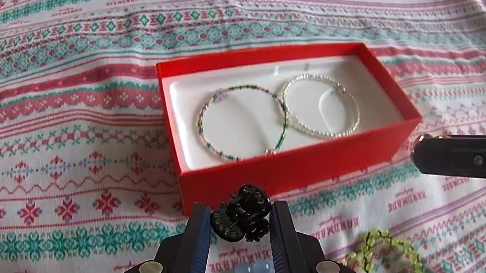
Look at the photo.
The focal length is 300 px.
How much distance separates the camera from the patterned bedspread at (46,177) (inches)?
7.0 in

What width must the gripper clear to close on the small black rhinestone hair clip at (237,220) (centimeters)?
2.6 cm

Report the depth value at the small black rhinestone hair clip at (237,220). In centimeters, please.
12.0 cm

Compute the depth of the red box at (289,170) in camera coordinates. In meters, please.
0.187 m

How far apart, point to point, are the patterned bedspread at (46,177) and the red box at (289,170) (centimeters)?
16.9 cm

